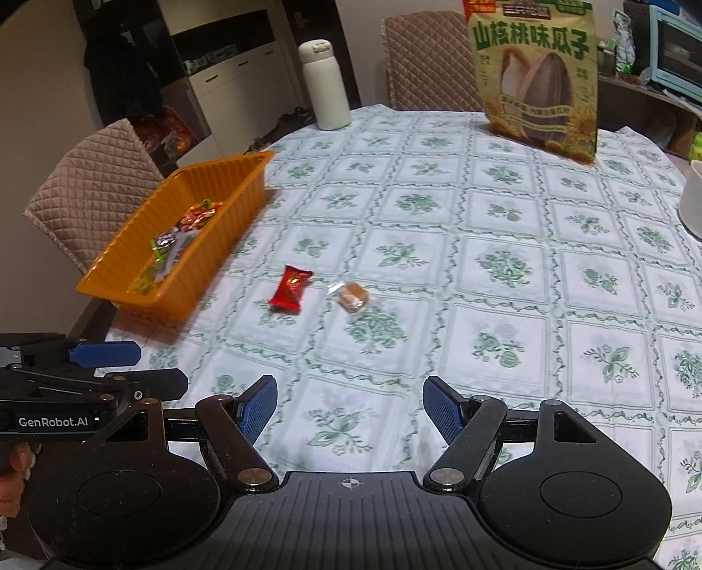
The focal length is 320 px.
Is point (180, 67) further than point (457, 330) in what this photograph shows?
Yes

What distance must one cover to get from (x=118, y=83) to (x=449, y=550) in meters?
2.38

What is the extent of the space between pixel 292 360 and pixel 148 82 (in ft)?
7.57

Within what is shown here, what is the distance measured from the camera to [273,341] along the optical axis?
284 millimetres

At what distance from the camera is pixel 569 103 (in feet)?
1.02

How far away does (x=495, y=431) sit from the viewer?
0.07 metres

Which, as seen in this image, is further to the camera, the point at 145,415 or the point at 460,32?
the point at 460,32

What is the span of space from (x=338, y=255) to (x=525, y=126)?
0.36 meters

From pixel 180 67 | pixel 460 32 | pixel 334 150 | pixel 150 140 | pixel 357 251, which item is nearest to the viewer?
pixel 357 251

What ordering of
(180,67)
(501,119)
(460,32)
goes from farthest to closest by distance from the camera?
(180,67), (460,32), (501,119)

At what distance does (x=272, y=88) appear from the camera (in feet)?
7.84

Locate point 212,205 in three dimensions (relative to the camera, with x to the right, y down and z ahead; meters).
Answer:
(-0.221, -0.156, 0.477)

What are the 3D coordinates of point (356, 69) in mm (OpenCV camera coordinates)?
(23, -1044, 1194)

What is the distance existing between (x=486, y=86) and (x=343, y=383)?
46.3 cm

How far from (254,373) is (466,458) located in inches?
9.10

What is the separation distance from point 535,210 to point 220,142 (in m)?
2.35

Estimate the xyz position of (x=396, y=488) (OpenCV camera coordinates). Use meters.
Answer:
(0.009, 0.035, 0.055)

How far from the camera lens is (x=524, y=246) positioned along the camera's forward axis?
28.9 centimetres

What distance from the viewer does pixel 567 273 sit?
257 mm

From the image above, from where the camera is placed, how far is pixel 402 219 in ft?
1.14

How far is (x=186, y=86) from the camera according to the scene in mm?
1643

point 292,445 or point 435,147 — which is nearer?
point 292,445

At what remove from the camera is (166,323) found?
332 millimetres
